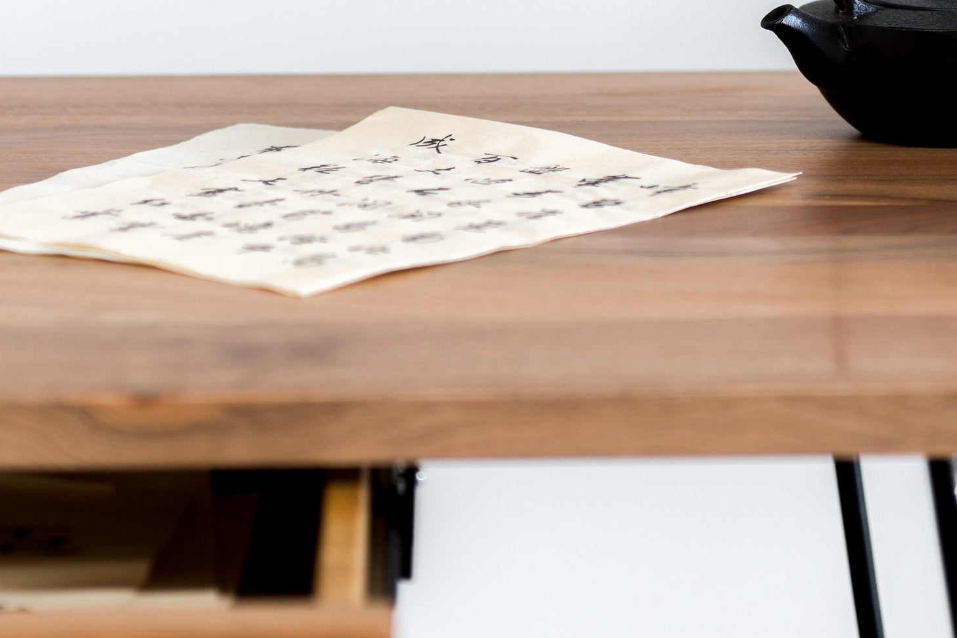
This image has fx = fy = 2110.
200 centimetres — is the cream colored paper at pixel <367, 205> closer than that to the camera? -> yes
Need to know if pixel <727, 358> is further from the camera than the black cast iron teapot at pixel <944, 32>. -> no
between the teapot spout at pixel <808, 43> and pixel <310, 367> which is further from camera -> the teapot spout at pixel <808, 43>
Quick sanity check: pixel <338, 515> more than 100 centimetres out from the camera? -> no
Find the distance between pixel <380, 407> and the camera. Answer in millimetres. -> 778 millimetres
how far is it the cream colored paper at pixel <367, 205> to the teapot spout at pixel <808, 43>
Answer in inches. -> 10.3 inches
